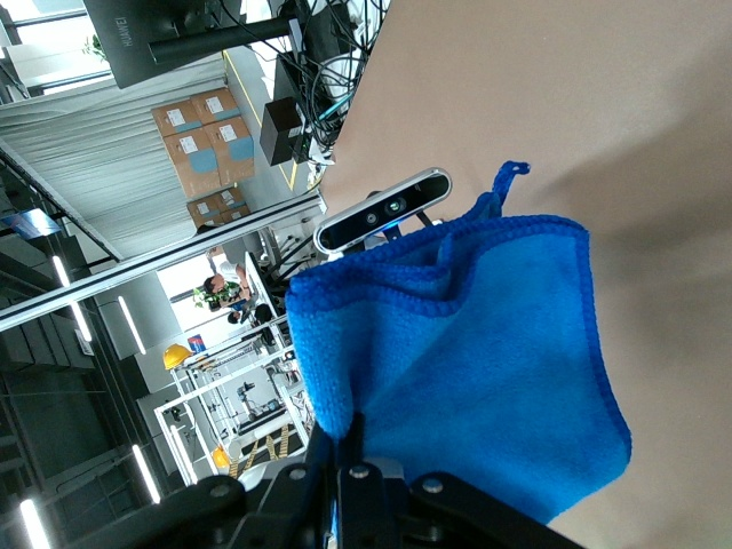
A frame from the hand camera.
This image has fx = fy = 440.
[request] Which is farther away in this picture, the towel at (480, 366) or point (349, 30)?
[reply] point (349, 30)
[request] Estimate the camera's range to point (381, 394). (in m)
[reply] 0.16
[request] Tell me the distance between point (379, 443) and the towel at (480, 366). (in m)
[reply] 0.05
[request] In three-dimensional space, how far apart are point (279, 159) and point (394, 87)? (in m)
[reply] 0.57
